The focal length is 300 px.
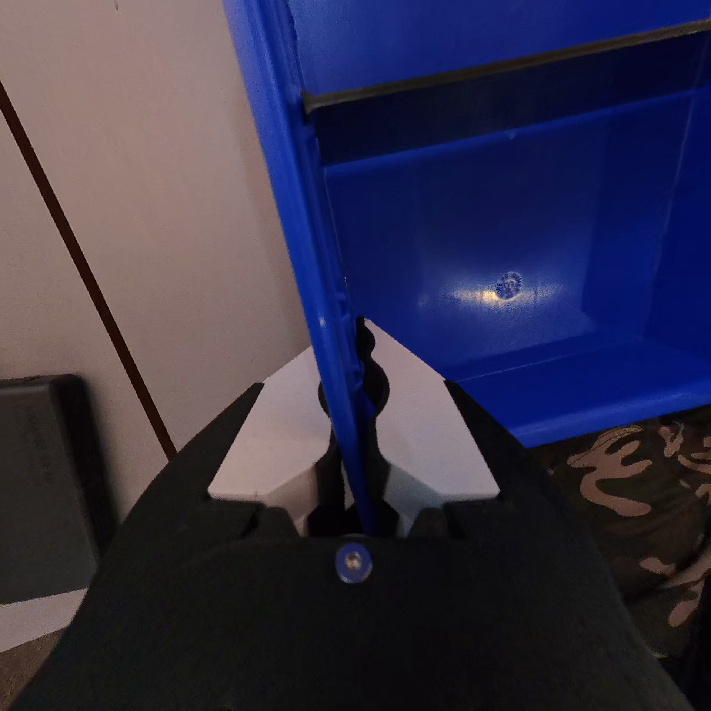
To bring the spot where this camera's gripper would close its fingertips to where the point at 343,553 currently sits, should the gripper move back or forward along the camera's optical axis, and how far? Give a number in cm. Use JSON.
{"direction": "back", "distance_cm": 10.1}

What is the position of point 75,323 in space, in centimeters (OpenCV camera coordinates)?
(-15.8, -1.8, 16.9)

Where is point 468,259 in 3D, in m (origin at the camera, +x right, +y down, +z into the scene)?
(0.061, -0.052, 0.161)

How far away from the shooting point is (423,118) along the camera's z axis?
134mm

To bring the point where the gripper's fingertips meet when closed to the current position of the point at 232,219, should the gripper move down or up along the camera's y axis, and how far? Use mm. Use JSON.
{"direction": "up", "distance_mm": 59}

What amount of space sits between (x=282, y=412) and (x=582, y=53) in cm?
14.9

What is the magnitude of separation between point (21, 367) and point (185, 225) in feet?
0.405

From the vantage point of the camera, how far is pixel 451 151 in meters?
0.141

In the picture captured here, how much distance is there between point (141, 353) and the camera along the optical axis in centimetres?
16.8

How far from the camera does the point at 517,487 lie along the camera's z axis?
6.5 cm

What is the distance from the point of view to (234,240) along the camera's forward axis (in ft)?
0.541

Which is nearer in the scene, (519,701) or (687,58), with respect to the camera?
(519,701)

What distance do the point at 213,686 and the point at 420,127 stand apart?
0.181 metres

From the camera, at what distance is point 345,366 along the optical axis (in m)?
0.083

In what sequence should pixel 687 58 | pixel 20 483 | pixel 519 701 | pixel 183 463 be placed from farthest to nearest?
pixel 20 483
pixel 687 58
pixel 183 463
pixel 519 701

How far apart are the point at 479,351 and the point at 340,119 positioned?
0.140 meters

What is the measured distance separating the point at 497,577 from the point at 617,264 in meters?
0.198

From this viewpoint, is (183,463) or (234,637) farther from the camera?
(183,463)

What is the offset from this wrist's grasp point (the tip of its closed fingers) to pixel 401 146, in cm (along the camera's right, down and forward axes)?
(2.1, -8.1, -1.4)

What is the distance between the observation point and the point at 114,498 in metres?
0.188

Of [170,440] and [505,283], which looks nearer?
[505,283]

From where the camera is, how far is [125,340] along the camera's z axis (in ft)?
0.544

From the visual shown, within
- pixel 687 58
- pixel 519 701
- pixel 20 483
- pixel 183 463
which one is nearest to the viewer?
pixel 519 701

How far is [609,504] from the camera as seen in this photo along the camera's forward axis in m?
0.296

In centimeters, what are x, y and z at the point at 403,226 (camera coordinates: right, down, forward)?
(2.4, -6.5, 15.0)

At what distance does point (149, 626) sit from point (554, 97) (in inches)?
8.67

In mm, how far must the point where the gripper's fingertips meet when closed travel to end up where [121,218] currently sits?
133
